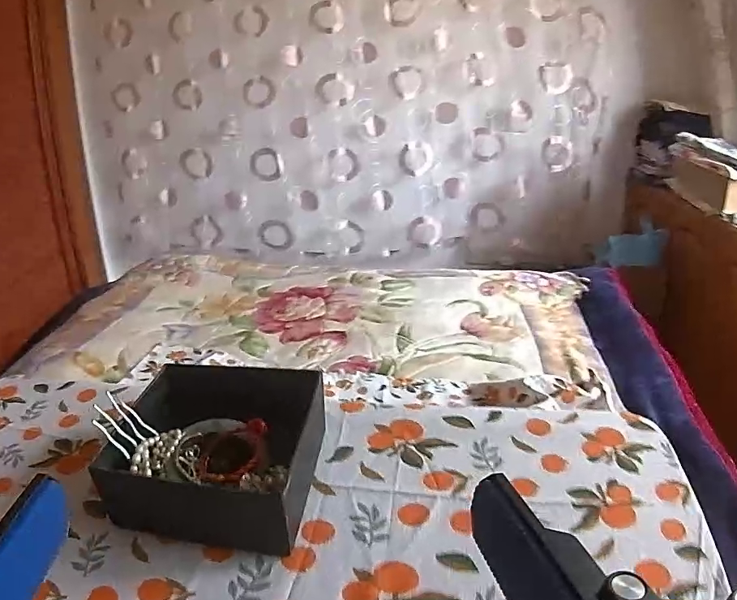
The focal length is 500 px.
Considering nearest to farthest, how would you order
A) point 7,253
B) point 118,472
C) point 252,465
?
point 118,472 → point 252,465 → point 7,253

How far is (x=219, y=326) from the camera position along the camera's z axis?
45.47 inches

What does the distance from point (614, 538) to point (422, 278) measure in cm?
114.5

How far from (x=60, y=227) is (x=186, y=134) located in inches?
38.71

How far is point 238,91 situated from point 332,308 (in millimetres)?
1247

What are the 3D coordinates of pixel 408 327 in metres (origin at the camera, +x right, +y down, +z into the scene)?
(0.092, 0.062, 1.145)

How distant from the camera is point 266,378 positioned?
35.9 cm

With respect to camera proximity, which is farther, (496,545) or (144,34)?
(144,34)

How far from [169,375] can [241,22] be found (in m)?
1.97

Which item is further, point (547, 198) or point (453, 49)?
point (547, 198)

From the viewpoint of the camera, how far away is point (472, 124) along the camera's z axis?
1.98 m

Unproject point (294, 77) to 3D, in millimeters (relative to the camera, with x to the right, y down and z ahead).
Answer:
(-274, -937, 1938)

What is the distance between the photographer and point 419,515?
0.979 feet

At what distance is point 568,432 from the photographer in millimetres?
370

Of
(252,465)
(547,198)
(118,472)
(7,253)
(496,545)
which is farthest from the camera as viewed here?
(547,198)

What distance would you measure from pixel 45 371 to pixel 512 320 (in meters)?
1.04

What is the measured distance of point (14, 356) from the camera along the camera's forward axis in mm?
1004

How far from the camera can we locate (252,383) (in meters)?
0.36

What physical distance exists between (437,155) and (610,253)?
818 millimetres

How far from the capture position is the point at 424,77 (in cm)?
191.4

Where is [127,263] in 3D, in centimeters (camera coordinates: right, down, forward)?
(-118.3, -19.8, 227.1)

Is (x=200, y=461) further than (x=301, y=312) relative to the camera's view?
No

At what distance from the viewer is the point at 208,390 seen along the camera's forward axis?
36.4cm
